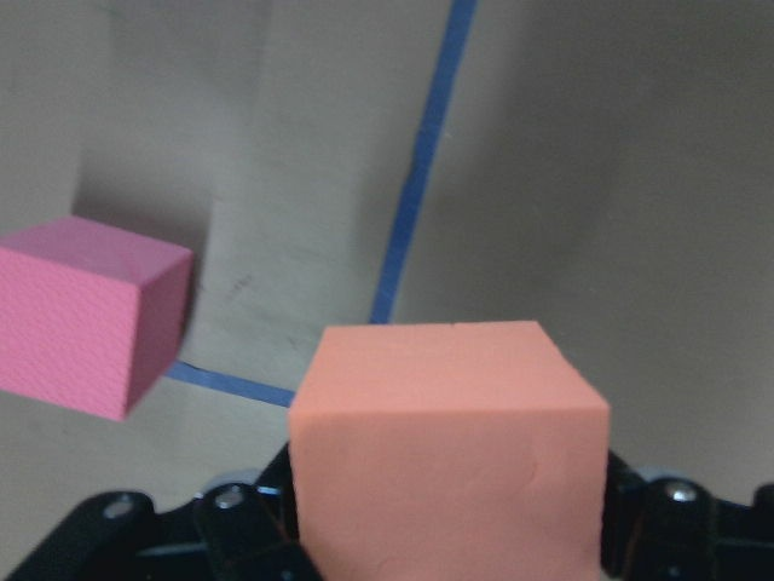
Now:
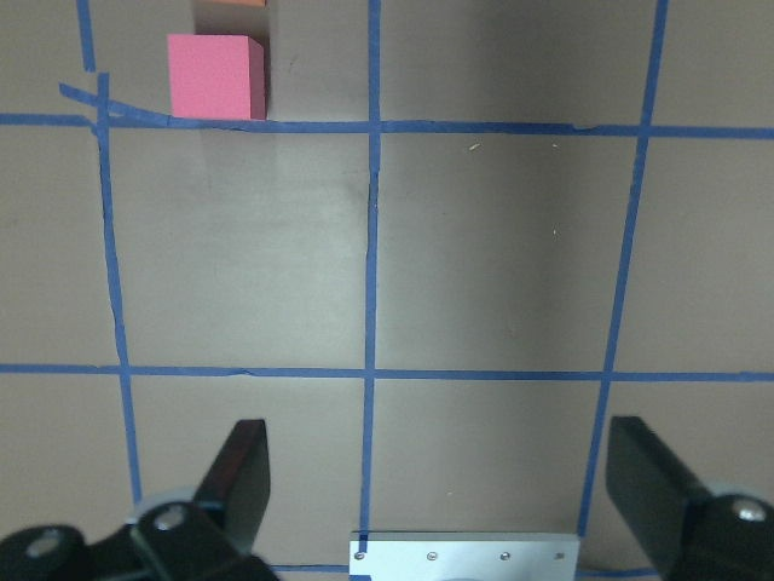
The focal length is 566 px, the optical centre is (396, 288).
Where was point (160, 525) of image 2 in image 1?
on the gripper
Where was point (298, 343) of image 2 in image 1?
out of view
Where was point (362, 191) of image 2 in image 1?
hidden
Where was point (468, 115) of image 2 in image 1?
hidden
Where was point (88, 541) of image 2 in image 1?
on the gripper
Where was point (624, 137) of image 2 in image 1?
hidden
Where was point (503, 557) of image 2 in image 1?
out of view
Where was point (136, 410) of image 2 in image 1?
out of view
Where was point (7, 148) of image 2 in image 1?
out of view
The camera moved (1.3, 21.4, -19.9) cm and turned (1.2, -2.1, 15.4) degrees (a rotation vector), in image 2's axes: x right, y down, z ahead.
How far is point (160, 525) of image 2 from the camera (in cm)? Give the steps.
Same point in image 1: it moves with the camera, so can't triangulate
Estimated depth ≈ 9.6 cm
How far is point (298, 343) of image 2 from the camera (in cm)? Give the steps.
Same point in image 1: out of view, so can't triangulate
Estimated depth ≈ 55.6 cm
